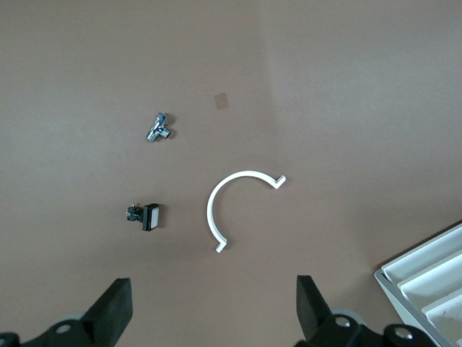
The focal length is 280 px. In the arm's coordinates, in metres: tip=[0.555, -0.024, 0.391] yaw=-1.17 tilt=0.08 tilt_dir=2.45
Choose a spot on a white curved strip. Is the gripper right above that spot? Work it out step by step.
White curved strip: at (244, 173)
Spot straight below the gripper: (242, 183)
Error right in the picture ≈ 0.004 m
Error up in the picture ≈ 0.019 m
Picture right, in the arm's axes = (cos(yaw), sin(yaw)) = (cos(-1.17), sin(-1.17)) = (0.390, -0.921)
Picture up, in the arm's axes = (-sin(yaw), cos(yaw)) = (0.921, 0.390)
Move = error right × picture right + error up × picture up = 0.004 × (0.390, -0.921) + 0.019 × (0.921, 0.390) = (0.019, 0.004) m
Target = tip + move = (0.555, -0.024) + (0.019, 0.004) = (0.574, -0.020) m
Length of the move = √(0.019² + 0.004²) = 0.019 m
Lined up (within 0.02 m)? 0.019 < 0.02, so yes
